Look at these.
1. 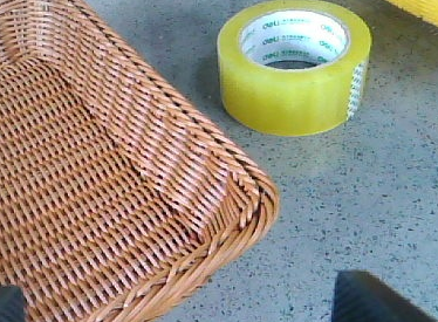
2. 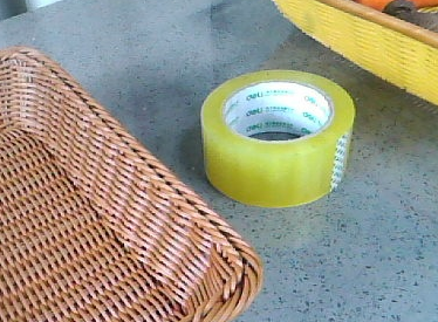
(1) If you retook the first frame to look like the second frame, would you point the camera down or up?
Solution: up
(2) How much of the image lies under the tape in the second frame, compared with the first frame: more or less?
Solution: less
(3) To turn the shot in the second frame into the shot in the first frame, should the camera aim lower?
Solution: yes
